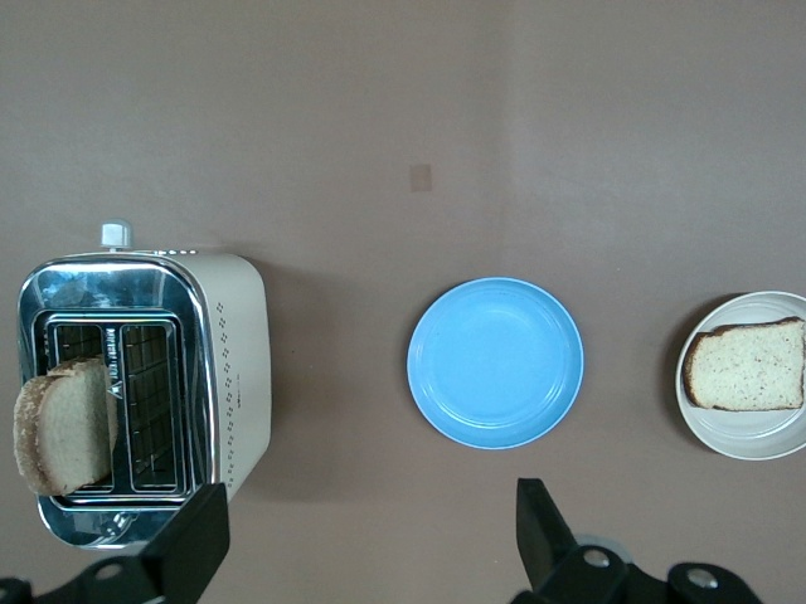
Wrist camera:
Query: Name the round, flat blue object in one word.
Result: Plate
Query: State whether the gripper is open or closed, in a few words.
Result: The gripper is open.
Query: What forward distance along the tool axis separates the fingertips from the slice near <62, 427>?
Result: approximately 7.7 in
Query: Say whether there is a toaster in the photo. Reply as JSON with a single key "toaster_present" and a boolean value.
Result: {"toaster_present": true}
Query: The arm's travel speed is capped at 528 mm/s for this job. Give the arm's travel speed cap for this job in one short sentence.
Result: The arm's travel speed is capped at 528 mm/s.
Query: Tell me whether the slice near <62, 427> sits left of the fingers.
Result: yes
